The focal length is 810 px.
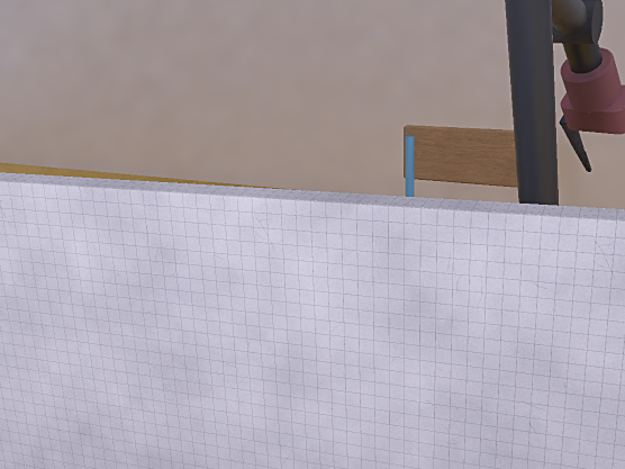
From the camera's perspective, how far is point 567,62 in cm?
112.1

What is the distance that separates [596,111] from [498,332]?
0.77m

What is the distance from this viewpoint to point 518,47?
78.5 cm

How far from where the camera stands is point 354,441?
49.0 centimetres

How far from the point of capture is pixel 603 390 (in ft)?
1.40

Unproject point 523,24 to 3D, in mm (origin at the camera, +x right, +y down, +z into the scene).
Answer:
(199, -198, 769)

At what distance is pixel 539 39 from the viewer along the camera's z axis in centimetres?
77.5

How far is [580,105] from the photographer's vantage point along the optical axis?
1.12 m

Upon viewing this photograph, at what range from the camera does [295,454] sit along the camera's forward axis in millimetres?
508

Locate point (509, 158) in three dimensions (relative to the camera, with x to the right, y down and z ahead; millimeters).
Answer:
(572, -221, 2355)

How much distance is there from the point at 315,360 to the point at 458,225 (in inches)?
4.83

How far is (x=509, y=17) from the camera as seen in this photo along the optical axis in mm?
776

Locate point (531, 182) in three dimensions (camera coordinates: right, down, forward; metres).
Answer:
(0.232, -0.055, 0.863)

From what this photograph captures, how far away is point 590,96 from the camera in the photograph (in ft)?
3.60
